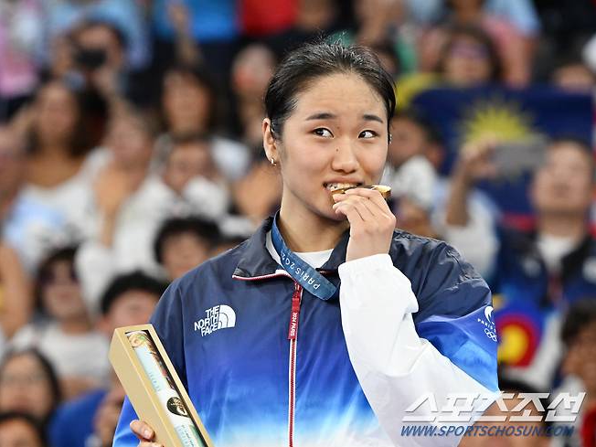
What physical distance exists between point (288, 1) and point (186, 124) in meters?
1.82

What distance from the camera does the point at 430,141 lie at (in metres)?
13.0

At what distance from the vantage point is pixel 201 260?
512 inches

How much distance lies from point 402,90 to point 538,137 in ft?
3.24

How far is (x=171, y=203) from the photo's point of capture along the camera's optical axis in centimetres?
1399

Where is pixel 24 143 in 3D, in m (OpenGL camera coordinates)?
(-1.77, 0.52, -15.16)

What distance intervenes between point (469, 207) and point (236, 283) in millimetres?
6624

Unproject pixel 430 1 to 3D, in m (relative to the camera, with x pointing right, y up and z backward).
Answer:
(0.89, 1.51, -15.86)

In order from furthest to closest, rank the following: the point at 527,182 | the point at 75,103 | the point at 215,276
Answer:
the point at 75,103, the point at 527,182, the point at 215,276

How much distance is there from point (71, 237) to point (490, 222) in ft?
10.1

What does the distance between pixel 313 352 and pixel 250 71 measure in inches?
387

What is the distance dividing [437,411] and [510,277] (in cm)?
697

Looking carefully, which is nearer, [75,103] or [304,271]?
[304,271]

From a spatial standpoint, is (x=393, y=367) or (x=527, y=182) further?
(x=527, y=182)

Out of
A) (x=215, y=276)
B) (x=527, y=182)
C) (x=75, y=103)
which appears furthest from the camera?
(x=75, y=103)

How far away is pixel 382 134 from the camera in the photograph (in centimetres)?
559

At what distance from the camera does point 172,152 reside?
1438cm

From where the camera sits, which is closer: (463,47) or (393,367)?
(393,367)

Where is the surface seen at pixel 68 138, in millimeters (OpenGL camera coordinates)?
(-1497, 554, -15243)

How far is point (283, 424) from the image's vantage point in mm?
5426

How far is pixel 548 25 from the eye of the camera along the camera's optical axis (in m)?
16.2

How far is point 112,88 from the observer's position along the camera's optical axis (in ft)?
51.6

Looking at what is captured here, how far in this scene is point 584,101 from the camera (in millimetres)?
13124
